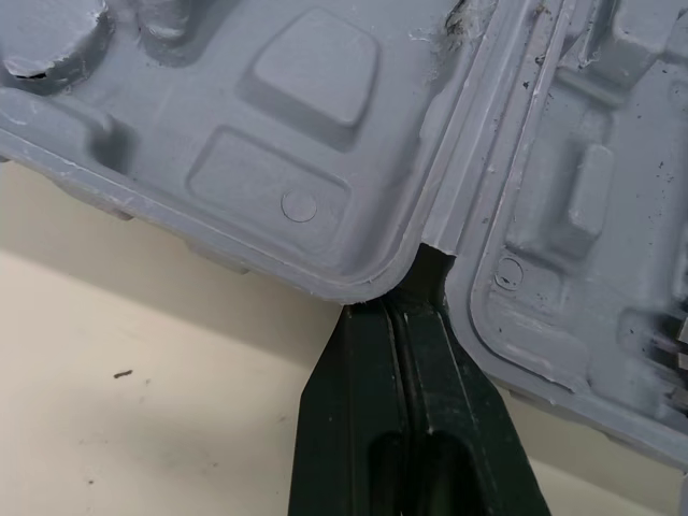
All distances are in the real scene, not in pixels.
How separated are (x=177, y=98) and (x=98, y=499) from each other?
8.3cm

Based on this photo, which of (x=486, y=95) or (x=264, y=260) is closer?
(x=264, y=260)

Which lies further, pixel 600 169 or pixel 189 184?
pixel 600 169

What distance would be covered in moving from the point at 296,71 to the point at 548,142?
0.07 meters

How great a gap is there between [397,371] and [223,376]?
0.04 metres

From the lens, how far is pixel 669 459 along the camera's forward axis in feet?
0.27

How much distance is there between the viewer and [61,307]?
89 mm

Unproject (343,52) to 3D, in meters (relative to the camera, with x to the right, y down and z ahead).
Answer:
(-0.001, -0.050, 0.102)

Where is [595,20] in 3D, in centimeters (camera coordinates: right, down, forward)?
(6.7, -6.4, 11.2)

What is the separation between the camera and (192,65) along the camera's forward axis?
9.2 cm

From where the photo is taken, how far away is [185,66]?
0.09 meters

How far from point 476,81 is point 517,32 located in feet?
0.06

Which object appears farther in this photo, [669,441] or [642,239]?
[642,239]

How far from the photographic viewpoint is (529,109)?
0.298ft

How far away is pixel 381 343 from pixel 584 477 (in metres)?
0.07

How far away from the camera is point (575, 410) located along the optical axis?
0.08 m

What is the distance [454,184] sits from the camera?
8.4cm

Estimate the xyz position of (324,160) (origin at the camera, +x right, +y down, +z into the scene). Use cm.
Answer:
(-0.5, -2.2, 9.3)

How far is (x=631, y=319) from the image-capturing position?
103mm

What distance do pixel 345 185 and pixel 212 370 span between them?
1.96 inches

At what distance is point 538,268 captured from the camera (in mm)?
100
